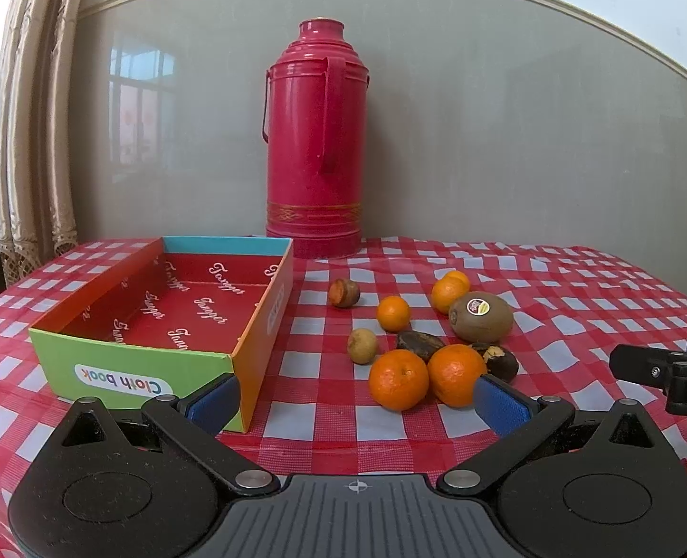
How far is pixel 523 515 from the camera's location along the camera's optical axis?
44 mm

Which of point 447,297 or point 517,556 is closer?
point 517,556

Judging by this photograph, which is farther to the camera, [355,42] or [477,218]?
[477,218]

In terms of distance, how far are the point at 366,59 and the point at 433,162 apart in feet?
0.73

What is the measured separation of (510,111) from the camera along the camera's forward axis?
559 mm

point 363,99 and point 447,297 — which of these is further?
point 363,99

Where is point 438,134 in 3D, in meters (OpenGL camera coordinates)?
(0.167, 0.259, -0.579)

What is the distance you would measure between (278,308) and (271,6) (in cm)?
56.1

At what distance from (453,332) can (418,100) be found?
439 mm

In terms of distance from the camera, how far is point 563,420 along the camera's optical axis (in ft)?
0.24

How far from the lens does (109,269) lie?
280mm

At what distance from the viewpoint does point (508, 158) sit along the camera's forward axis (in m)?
0.59

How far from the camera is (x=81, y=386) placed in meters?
0.18

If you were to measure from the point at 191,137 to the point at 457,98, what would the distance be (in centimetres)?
48.8

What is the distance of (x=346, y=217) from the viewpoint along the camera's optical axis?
498 mm

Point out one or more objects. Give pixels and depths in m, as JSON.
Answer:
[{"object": "brown cut-faced fruit", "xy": [344, 292], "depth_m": 0.346}, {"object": "tan round fruit", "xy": [362, 345], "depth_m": 0.260}]

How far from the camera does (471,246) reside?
59.6 centimetres

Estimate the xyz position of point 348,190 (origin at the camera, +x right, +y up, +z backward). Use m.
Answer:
(0.006, 0.124, -0.486)
